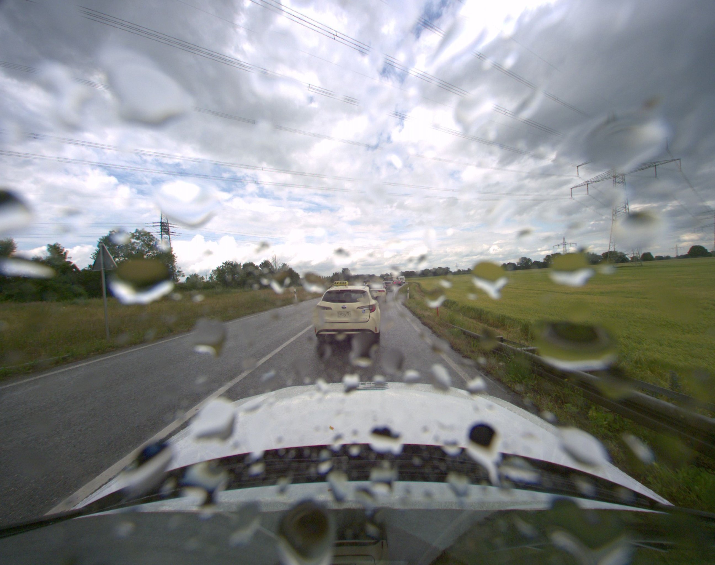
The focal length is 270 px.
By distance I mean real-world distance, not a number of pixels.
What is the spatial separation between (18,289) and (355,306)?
5202 cm

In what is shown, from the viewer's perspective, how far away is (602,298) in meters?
19.5

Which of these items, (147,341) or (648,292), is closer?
(147,341)

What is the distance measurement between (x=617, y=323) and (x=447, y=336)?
8938 mm

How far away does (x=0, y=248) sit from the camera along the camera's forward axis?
33729mm

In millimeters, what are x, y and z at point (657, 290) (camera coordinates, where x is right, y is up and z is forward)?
(25239, -807, 22896)

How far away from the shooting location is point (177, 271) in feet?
171

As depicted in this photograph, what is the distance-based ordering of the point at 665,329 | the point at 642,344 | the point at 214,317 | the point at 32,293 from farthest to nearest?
the point at 32,293 > the point at 214,317 > the point at 665,329 > the point at 642,344

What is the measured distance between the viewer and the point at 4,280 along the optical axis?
33.5 meters

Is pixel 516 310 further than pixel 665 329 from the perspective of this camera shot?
Yes

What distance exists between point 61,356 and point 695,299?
2900 cm

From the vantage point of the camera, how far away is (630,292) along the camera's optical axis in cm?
2289

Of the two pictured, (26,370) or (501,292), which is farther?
(501,292)

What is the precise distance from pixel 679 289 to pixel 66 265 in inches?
2782

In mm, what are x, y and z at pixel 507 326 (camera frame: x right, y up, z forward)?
(6668, -2086, 12312)

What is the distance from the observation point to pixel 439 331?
765 cm

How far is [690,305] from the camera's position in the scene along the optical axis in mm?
14430

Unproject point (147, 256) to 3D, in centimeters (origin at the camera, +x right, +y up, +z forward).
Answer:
(-4363, 483, 5424)

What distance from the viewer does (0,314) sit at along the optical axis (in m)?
18.1

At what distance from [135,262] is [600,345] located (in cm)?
6285

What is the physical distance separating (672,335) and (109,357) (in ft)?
52.1

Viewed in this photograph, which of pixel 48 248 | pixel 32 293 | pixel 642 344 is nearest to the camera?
pixel 642 344

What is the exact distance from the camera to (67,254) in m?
39.4
